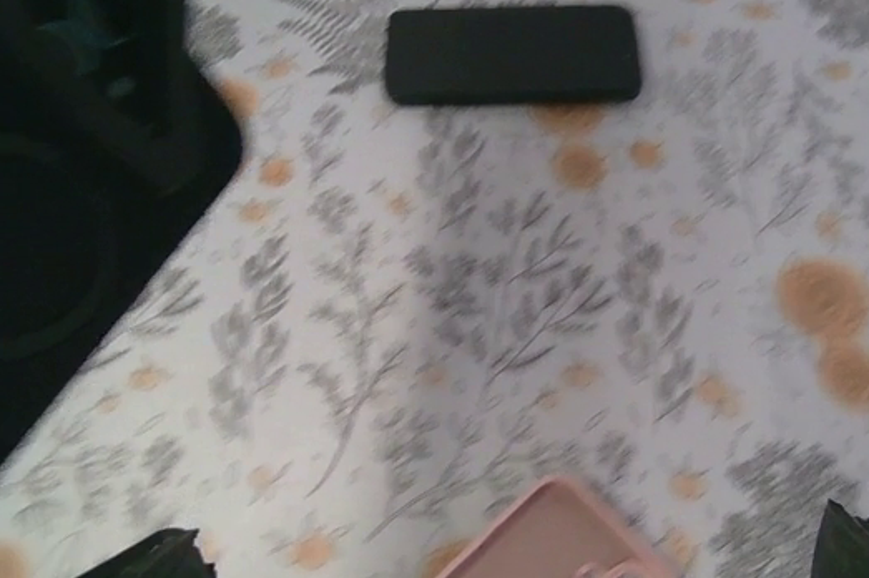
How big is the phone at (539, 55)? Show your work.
True span ≈ 14.6 cm
Opposite edges: (384, 55), (638, 55)
Span in pixels = 638 − 384 = 254 px
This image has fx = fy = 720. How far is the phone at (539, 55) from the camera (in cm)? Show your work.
Depth = focal length × true span ÷ span in pixels = 720 × 14.6 ÷ 254 = 41.4 cm
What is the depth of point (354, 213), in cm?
37.3
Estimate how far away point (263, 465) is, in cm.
31.8
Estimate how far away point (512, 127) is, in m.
0.398
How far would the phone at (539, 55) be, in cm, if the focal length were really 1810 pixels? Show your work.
Depth = focal length × true span ÷ span in pixels = 1810 × 14.6 ÷ 254 = 104.0 cm
